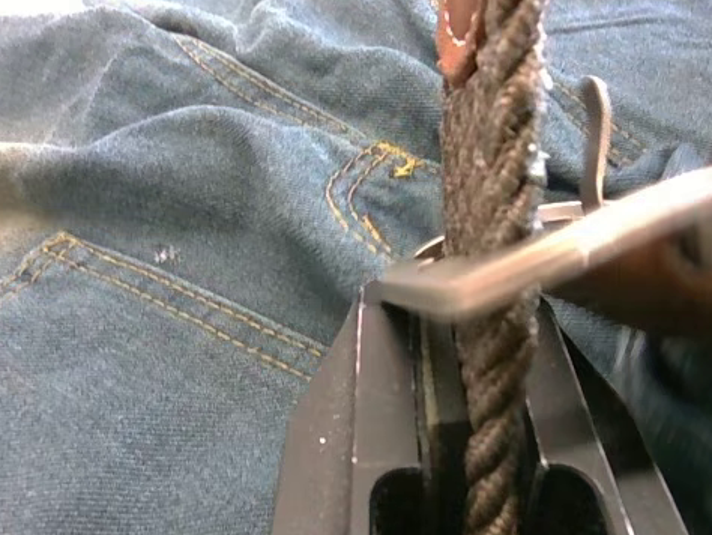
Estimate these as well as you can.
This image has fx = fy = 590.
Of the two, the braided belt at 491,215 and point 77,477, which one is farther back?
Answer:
Point 77,477, I'd say.
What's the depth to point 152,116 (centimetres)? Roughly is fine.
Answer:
Approximately 22 centimetres.
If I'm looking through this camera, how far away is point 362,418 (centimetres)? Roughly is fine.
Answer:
Its depth is about 6 centimetres.
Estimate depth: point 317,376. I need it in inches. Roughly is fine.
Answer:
3 inches.
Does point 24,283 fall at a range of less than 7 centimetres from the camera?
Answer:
No.
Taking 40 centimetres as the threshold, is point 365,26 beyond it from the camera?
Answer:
No.
